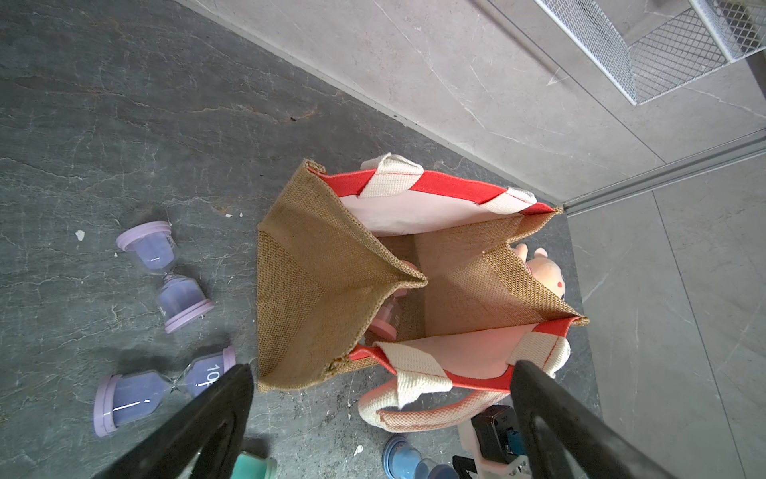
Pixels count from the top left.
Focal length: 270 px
How big is the sideways gap from the hand to the canvas bag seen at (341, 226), and which way? -> That's 2.8 centimeters to the left.
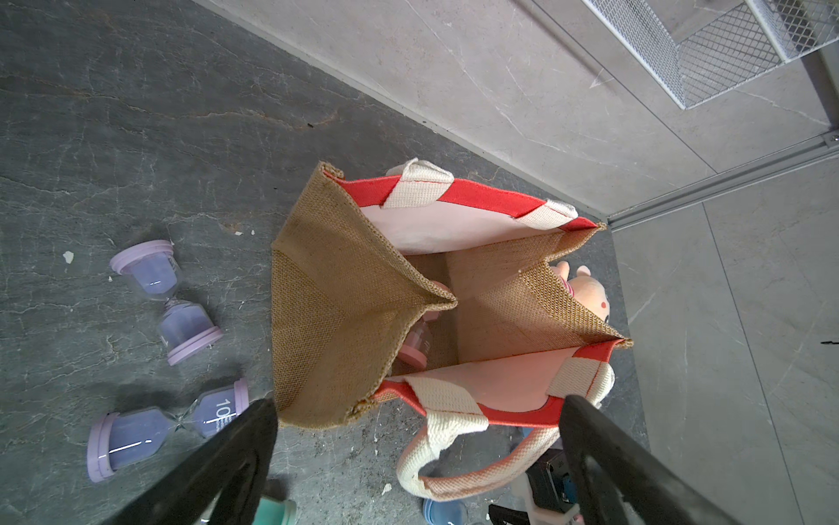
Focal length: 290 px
How big is the sideways gap from the hand to the canvas bag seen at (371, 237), and which way? -> That's 2.7 centimeters to the left.
